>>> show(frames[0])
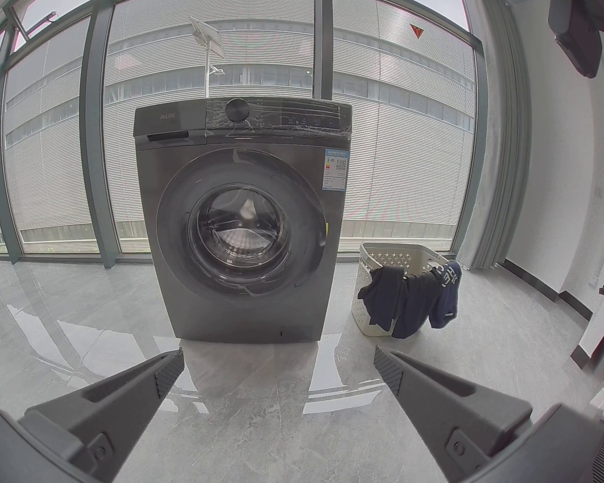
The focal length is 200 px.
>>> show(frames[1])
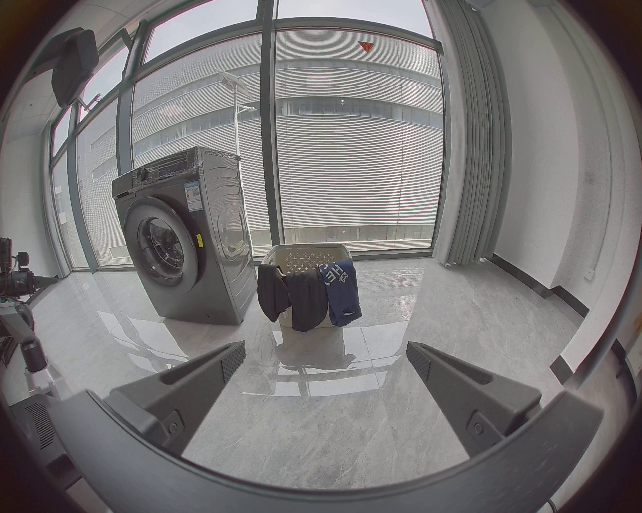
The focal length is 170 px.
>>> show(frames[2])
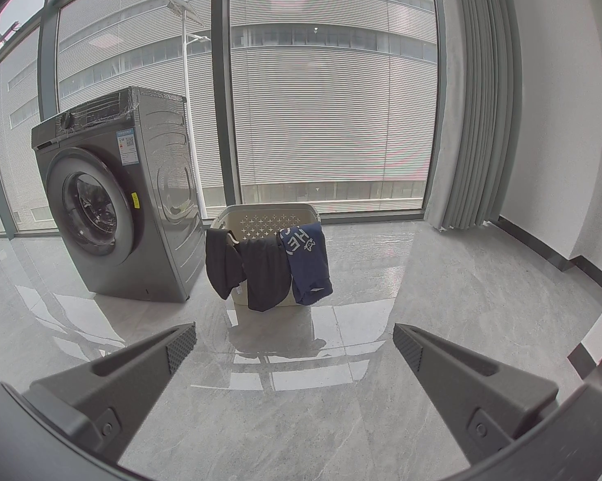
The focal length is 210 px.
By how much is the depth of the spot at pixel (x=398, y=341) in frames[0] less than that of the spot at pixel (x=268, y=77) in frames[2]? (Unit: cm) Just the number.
23.6
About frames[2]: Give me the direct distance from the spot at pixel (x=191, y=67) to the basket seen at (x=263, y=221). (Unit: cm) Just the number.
106.8
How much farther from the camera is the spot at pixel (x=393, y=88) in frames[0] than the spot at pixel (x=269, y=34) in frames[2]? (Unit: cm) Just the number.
27.7
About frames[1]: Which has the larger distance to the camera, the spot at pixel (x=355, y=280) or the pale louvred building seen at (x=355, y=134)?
pale louvred building seen at (x=355, y=134)
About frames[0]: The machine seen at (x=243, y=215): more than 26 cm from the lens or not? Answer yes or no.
yes
